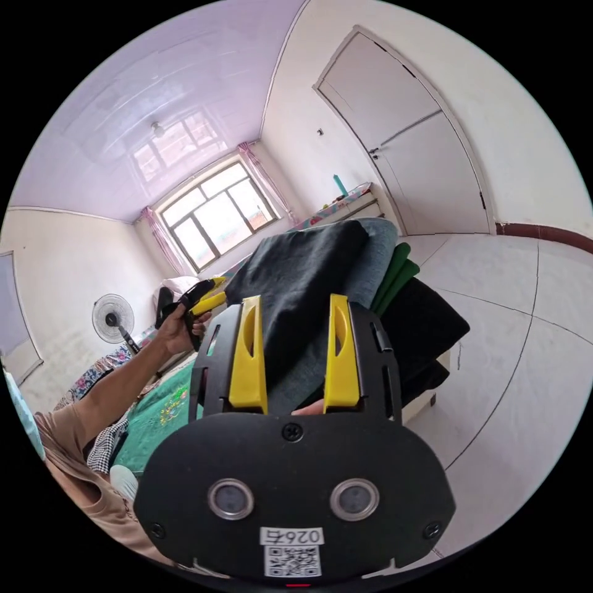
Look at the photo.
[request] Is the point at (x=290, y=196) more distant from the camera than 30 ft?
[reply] nope
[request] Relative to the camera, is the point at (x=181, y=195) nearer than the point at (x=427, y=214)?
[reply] nope
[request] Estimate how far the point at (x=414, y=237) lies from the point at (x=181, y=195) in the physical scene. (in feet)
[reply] 15.0 ft
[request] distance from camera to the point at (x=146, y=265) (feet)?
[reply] 8.8 ft
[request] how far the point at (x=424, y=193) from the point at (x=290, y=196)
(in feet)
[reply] 9.6 ft
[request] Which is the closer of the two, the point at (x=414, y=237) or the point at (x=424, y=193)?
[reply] the point at (x=424, y=193)
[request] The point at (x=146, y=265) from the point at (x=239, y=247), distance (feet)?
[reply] 6.8 ft
